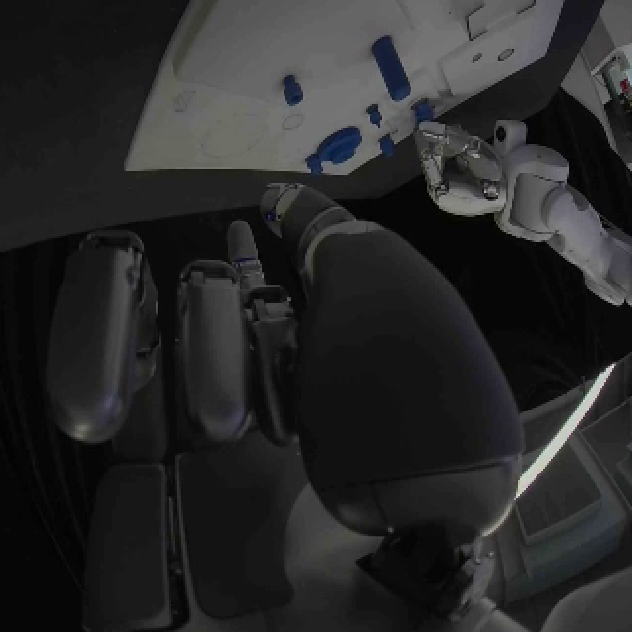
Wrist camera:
How far from the camera would you say pixel column 223, row 140 is? No need to be exact.
21 cm

how far away is pixel column 217, row 28 from pixel column 308, row 109
No need to be exact.
14 cm

Pixel column 249, row 77 from pixel column 223, row 140, distance? No need to be exact.
9 cm

Which one's nearer, pixel column 308, row 109 or pixel column 209, row 2?
pixel column 209, row 2

Work out how far pixel column 249, row 77 is from the camera's viewpoint. No need to be exact.
13 cm

